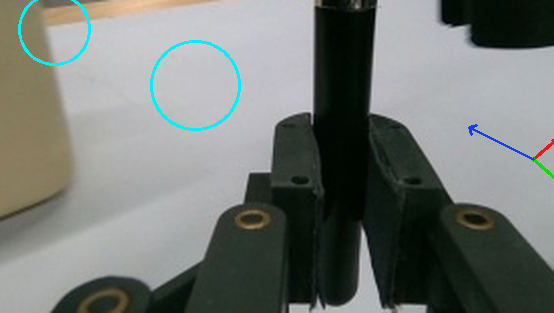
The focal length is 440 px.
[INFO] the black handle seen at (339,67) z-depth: 0.08 meters
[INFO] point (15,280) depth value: 0.18 meters
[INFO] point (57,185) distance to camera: 0.20 meters
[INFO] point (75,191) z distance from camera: 0.22 meters
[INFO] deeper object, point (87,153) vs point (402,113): point (402,113)
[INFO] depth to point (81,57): 0.32 meters
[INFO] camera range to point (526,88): 0.34 meters
